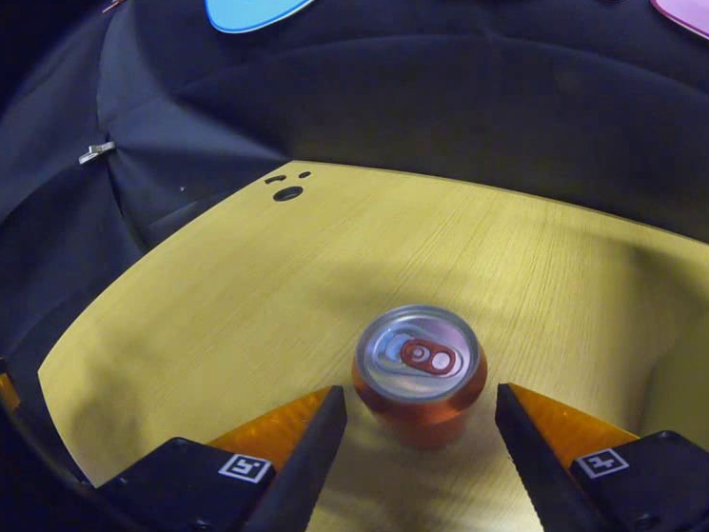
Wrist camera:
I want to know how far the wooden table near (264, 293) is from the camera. 332 millimeters.
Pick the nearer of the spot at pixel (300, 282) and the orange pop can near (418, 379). The orange pop can near (418, 379).
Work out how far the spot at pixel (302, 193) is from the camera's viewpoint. 507 millimeters.
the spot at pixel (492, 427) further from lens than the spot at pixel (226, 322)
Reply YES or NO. NO.
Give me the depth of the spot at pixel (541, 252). 288 millimeters.
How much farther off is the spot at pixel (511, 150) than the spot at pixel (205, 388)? 77 millimeters.
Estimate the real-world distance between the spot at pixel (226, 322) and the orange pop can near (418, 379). 259 millimeters.
